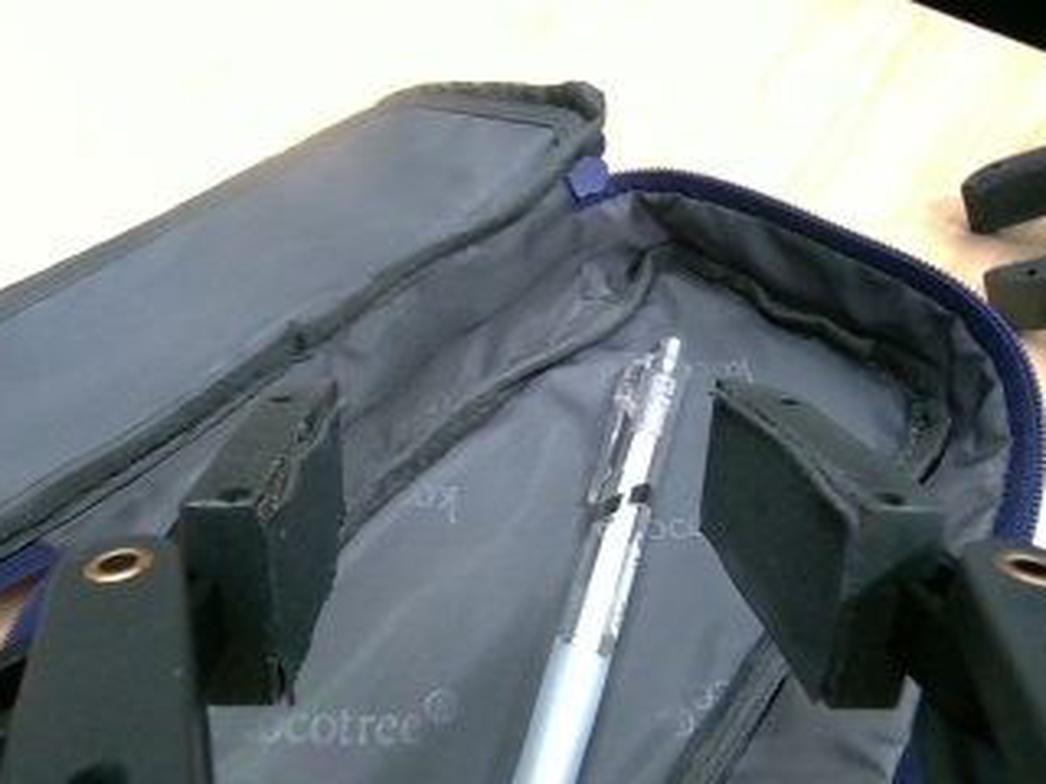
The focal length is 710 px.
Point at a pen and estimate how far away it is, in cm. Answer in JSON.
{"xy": [648, 390], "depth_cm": 18.5}
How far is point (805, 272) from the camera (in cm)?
19.1
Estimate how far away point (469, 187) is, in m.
0.19
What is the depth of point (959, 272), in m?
0.24
